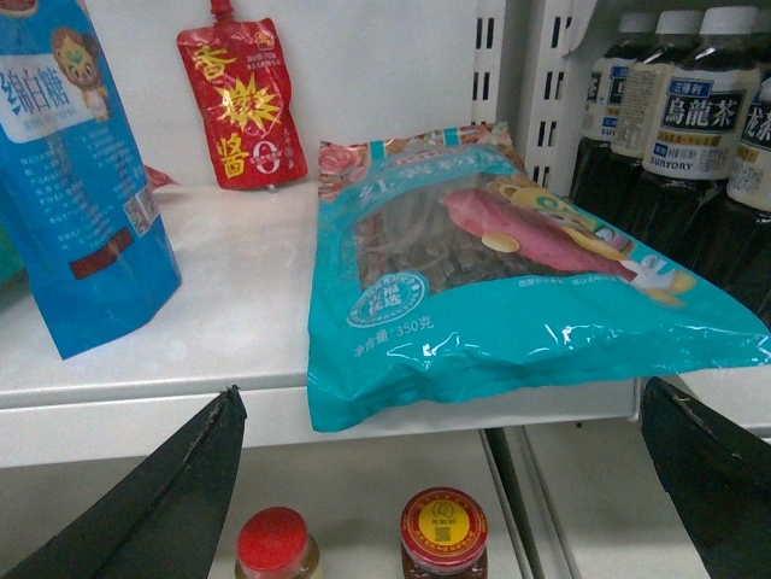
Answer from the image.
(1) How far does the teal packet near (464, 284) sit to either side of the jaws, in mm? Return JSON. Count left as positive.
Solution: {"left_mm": -24}
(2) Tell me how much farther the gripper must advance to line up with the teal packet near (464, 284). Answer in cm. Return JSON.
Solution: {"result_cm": 13.1}
